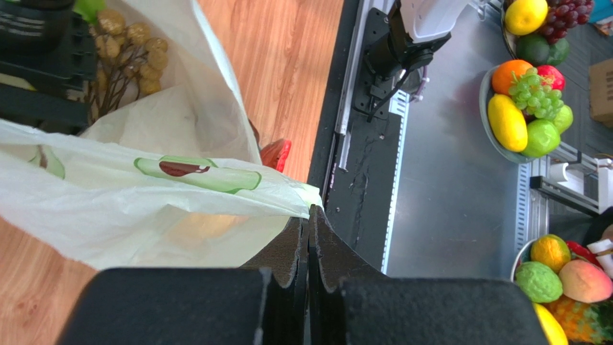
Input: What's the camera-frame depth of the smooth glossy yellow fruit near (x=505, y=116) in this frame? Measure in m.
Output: It's 0.606 m away.
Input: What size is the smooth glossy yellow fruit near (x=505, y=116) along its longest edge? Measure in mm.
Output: 122 mm or so.
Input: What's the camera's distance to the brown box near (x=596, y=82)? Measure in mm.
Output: Roughly 2535 mm from the viewpoint.
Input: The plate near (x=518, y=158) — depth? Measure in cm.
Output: The plate near (x=518, y=158) sits about 65.2 cm away.
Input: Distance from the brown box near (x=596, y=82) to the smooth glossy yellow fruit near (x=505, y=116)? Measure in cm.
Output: 283.5 cm or so.
